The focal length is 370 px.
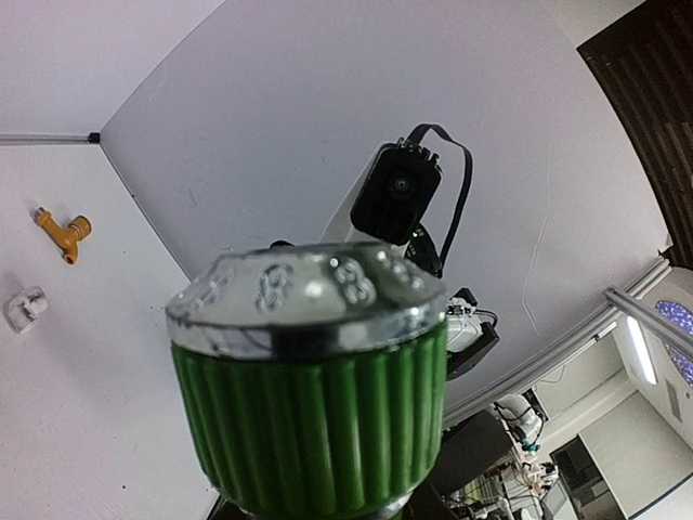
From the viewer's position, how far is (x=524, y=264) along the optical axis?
688mm

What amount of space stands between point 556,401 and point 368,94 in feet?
17.73

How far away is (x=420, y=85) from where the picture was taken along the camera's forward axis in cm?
64.2

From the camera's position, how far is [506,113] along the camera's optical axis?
2.062ft

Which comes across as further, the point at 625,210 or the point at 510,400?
the point at 510,400

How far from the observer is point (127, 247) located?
63.7 cm

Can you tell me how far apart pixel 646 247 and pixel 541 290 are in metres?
0.29

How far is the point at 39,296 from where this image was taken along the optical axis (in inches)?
14.71

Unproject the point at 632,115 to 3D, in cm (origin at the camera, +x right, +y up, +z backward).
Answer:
(182.9, 85.5, -166.4)

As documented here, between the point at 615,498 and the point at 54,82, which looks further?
the point at 615,498

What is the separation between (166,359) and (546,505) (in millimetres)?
2592

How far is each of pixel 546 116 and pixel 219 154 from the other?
2.206ft

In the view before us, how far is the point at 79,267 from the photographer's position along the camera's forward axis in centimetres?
50.4

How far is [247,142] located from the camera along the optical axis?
0.71 m

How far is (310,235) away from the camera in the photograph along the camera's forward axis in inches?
29.12

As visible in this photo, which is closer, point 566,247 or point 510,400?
point 566,247

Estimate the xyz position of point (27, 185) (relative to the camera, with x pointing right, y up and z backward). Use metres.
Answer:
(-0.535, 0.117, -0.473)
